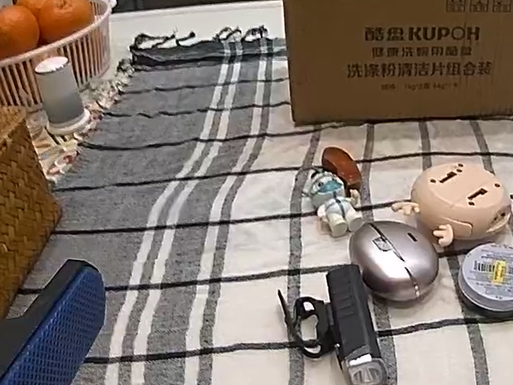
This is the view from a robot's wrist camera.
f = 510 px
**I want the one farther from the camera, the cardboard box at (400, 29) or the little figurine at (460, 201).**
the cardboard box

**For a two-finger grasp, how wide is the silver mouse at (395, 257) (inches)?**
2.1 in

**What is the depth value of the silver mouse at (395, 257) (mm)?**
290 mm

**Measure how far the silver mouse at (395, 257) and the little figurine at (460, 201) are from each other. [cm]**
6.2 cm

